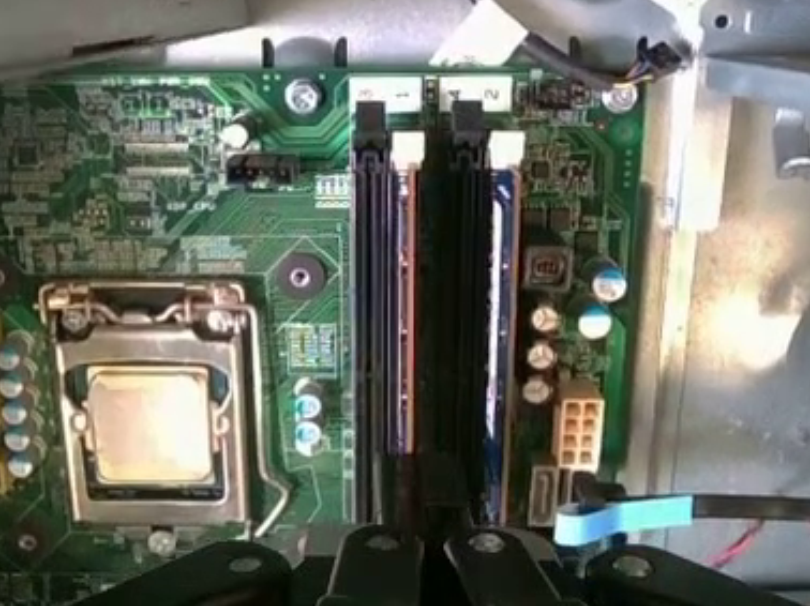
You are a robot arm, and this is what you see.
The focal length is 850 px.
Prompt: Without touching the camera, which way should the CPU socket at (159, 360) be moved sideways so that it's centred horizontally in the frame?
Response: right

Prompt: Does the CPU socket stay within the width that fits between gripper fingers opened to 5 in? True or false?
Response: true

